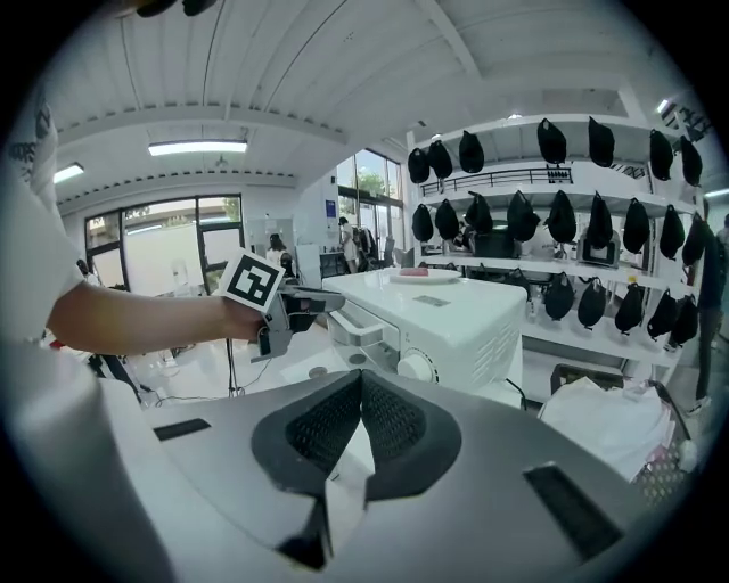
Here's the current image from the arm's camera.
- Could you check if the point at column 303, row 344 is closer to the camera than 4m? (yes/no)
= Yes.
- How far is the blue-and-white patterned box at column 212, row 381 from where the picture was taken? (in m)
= No blue-and-white patterned box visible.
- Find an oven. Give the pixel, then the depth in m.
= column 456, row 312, 0.19m
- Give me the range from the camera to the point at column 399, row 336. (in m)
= 0.20
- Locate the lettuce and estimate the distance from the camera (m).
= Not in view.
